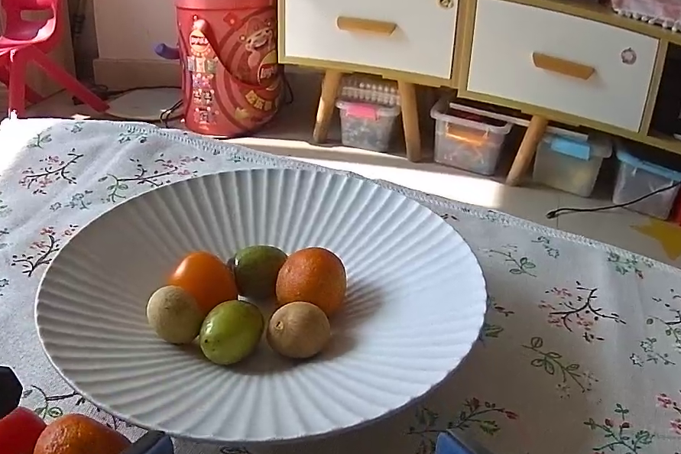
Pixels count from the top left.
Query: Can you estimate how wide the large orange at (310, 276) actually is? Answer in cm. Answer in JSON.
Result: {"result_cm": 3.3}
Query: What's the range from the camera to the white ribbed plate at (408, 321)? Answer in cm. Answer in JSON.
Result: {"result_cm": 25.8}
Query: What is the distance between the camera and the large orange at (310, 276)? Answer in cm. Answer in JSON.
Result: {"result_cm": 26.8}
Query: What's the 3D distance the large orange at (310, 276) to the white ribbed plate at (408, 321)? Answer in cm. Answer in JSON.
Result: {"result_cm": 5.0}
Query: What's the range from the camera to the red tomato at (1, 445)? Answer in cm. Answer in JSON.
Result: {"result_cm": 19.6}
